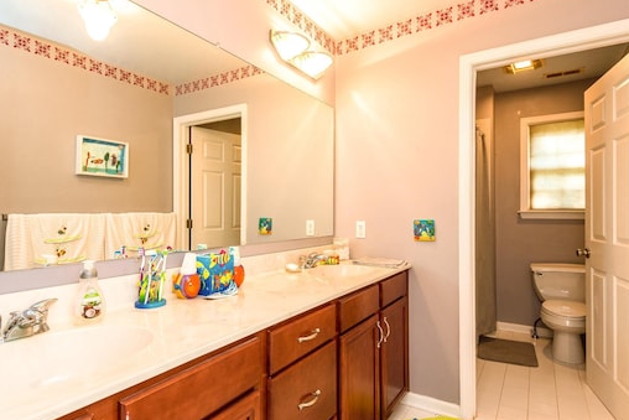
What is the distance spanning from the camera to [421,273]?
2146 mm

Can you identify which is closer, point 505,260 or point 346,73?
point 346,73

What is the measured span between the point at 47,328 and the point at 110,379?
1.48 ft

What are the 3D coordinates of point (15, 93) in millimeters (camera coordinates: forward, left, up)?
(992, 873, 339)

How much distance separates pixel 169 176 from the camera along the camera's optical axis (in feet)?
4.60

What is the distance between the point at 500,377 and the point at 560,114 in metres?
2.45

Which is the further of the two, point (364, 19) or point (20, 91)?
point (364, 19)

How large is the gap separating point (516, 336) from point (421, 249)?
1994 mm

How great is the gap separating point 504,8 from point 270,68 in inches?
52.3

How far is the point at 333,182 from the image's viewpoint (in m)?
2.44

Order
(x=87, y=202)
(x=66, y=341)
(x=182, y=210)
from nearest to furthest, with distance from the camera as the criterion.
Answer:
(x=66, y=341) < (x=87, y=202) < (x=182, y=210)

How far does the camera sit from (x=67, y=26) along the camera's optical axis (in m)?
1.09

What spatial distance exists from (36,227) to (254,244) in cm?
97

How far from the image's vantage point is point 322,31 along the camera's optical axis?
2.30m

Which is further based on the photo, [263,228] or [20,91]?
[263,228]

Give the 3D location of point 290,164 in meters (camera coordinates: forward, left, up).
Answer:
(2.14, 0.15, 0.28)

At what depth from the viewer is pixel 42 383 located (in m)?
0.82

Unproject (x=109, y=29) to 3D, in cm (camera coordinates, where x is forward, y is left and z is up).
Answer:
(120, 71, 63)

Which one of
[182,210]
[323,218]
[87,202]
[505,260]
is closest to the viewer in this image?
[87,202]

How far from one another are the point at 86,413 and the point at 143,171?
0.91m

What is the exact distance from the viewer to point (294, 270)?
1864 mm

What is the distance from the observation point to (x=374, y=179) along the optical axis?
2306 mm

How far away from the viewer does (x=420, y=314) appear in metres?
2.15
